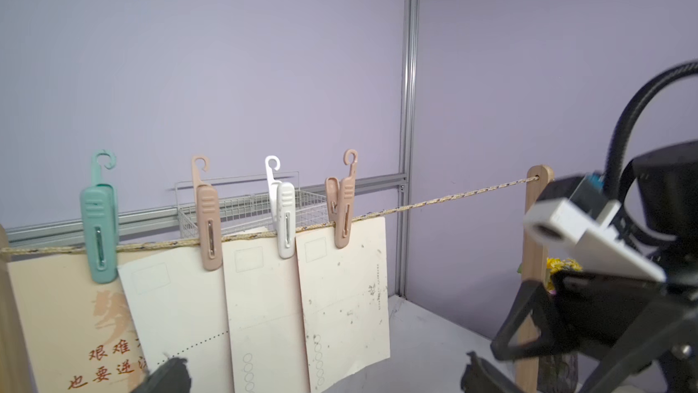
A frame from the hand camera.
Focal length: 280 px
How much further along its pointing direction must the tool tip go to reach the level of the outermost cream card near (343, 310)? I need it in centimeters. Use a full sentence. Along where the gripper points, the separation between its tips and the outermost cream card near (343, 310) is 12.9 cm.
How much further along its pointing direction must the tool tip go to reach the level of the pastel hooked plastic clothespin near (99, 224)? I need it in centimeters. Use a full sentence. Counting only the direction the gripper points, the pastel hooked plastic clothespin near (99, 224) is ahead of the jaw tips by 7.7 cm.
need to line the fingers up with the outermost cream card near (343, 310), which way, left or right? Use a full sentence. The lateral correction needed for the outermost cream card near (343, 310) is to the right.
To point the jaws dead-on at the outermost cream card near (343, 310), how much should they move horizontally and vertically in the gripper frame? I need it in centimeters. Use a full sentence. To center the outermost cream card near (343, 310) on the tool axis, the gripper moves 1.2 cm right and 10.0 cm down.
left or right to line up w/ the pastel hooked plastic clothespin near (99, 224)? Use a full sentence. Relative to the end effector, the pastel hooked plastic clothespin near (99, 224) falls on the left.
